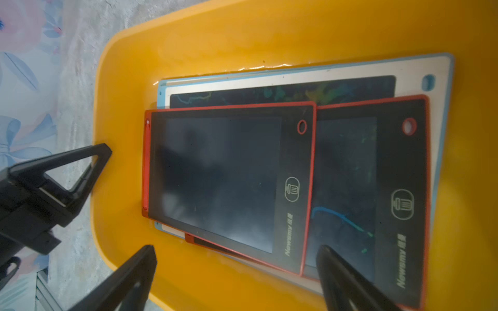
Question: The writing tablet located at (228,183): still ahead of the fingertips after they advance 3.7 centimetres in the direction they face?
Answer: Yes.

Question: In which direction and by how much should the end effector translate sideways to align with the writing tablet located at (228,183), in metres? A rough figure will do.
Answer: Left by 0.01 metres.

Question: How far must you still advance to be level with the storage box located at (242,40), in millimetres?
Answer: Around 116 millimetres.

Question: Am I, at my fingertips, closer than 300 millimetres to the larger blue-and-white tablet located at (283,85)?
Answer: Yes.

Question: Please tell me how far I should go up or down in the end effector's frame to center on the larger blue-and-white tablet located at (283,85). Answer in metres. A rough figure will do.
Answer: Up by 0.07 metres.

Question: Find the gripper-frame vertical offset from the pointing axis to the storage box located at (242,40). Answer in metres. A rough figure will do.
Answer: Up by 0.10 metres.

